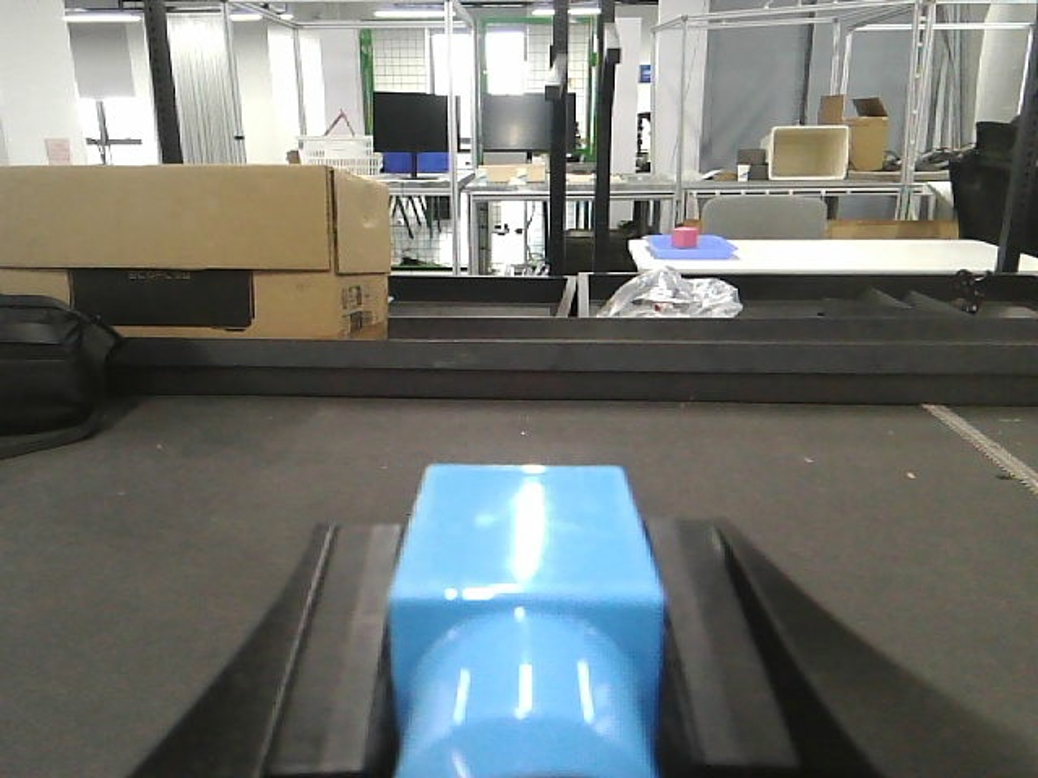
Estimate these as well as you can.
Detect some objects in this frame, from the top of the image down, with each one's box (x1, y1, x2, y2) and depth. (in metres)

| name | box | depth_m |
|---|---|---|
| brown cardboard box | [0, 165, 391, 274] | 0.991 |
| gray chair | [702, 194, 827, 240] | 2.503 |
| red cup | [671, 227, 701, 248] | 2.230 |
| blue tray | [646, 235, 736, 261] | 2.226 |
| white table | [629, 238, 1038, 274] | 2.151 |
| clear plastic bag | [597, 267, 743, 318] | 1.657 |
| brown cardboard box | [0, 269, 388, 339] | 1.010 |
| black bag | [0, 295, 122, 459] | 0.907 |

